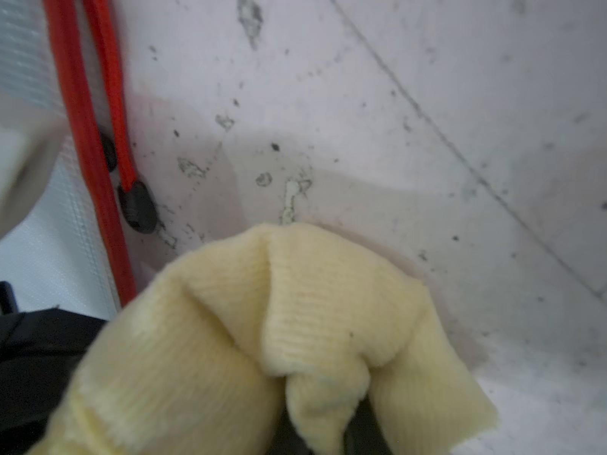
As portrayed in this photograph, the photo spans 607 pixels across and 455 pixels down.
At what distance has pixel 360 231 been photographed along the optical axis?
0.079 metres

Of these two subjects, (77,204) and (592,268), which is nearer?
(592,268)

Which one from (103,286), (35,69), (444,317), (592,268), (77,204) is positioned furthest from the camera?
(103,286)

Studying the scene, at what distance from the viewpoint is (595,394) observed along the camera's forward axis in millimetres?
71

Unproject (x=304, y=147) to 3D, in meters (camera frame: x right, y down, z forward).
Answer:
(0.001, -0.022, 0.075)

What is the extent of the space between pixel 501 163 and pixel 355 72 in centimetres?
4.1

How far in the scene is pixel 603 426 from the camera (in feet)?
0.243

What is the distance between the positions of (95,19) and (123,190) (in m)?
0.053

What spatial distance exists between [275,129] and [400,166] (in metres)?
0.038

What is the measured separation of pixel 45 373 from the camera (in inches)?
3.49

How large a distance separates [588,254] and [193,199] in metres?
0.122

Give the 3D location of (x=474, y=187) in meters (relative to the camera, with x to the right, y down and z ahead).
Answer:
(0.044, -0.010, 0.061)

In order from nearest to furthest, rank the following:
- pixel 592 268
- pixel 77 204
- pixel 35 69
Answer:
1. pixel 592 268
2. pixel 35 69
3. pixel 77 204

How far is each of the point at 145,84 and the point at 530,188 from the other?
116 mm

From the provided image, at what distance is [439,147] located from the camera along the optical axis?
0.061 m

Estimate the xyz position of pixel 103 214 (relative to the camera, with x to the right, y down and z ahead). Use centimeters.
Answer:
(-8.1, -0.5, 11.1)

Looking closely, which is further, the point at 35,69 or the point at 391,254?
the point at 35,69

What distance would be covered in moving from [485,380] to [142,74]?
150 millimetres

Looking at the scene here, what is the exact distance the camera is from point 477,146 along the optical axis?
0.189ft

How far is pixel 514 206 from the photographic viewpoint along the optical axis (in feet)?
0.195

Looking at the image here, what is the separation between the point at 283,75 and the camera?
0.227 ft

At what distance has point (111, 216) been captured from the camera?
4.41 inches

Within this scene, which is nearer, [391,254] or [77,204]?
[391,254]
